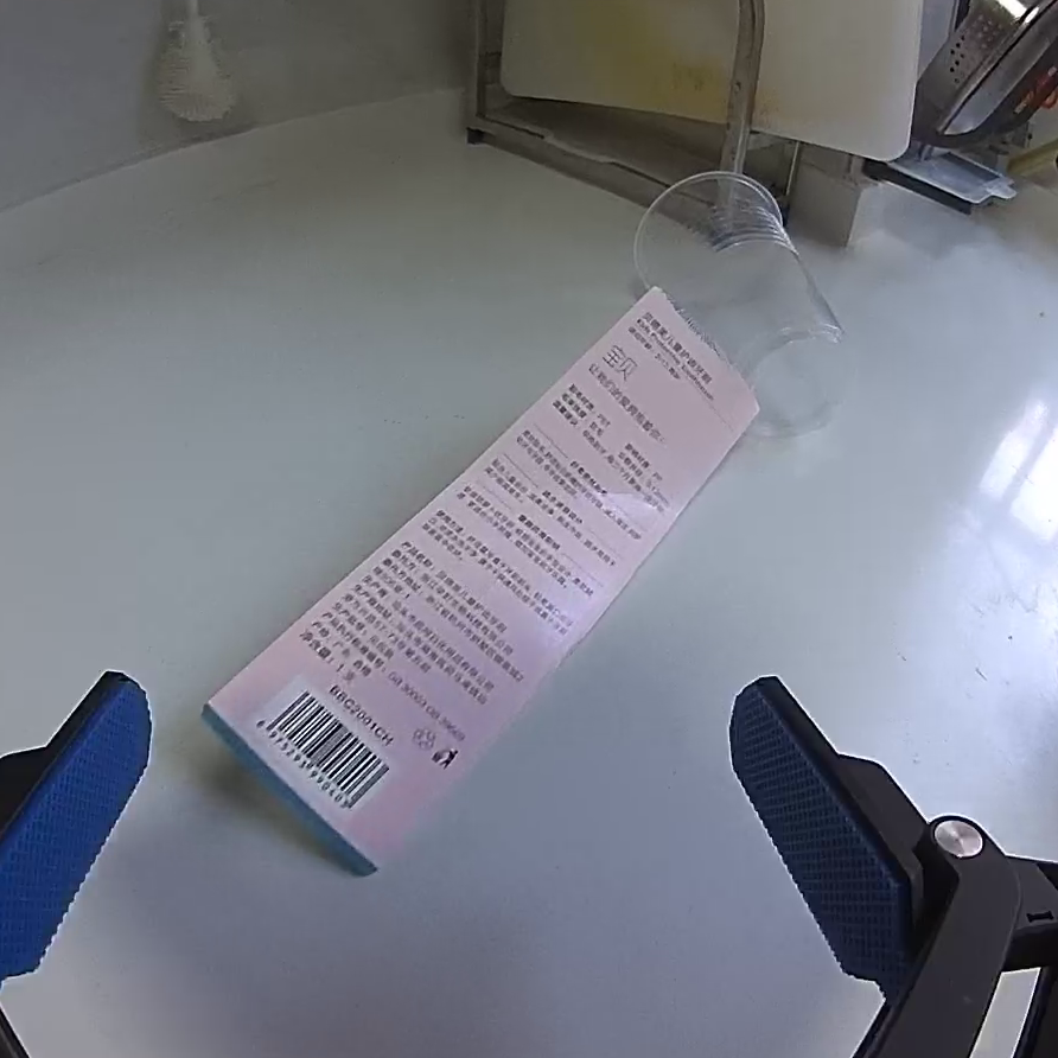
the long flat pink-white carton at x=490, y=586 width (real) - 54mm
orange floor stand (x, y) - not visible
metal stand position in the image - x=749, y=59
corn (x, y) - not in view
